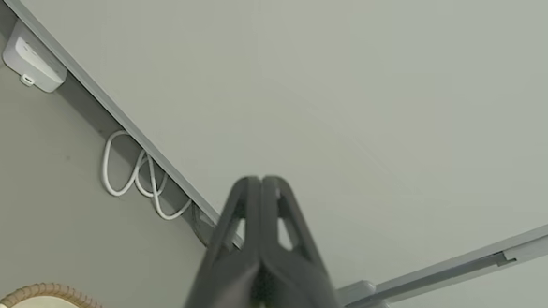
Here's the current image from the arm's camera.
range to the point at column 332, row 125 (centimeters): 72.4
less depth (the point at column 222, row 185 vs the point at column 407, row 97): point at column 407, row 97
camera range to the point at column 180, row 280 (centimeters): 80.0
